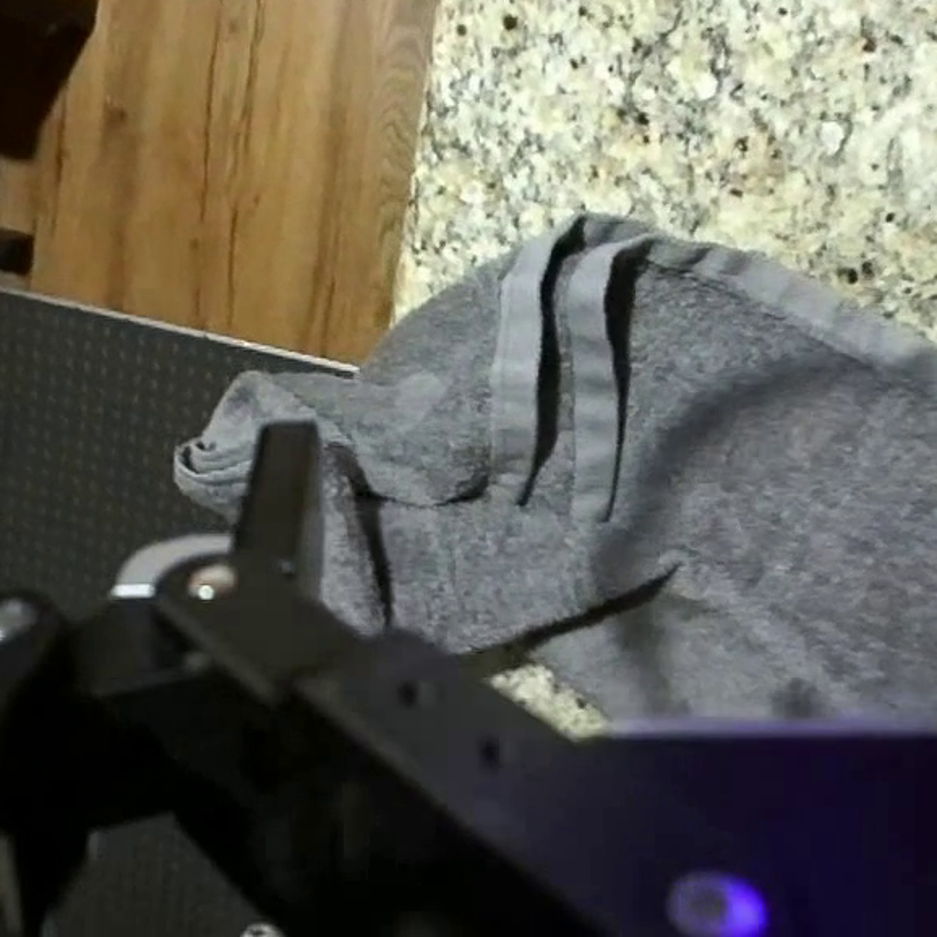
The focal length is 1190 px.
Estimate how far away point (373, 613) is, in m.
0.506
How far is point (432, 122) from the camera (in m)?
0.537
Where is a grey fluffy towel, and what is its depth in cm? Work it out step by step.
Position in the image: (634, 420)
Endpoints: (591, 697), (743, 254)
Apparent span = sqrt((743 - 591)^2 + (697 - 254)^2) = 468 px
Physical span ≈ 20.7 cm
Distance from the camera = focal length * physical span / apparent span = 1190 * 20.7 / 468 = 52.6 cm
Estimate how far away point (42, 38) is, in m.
1.517
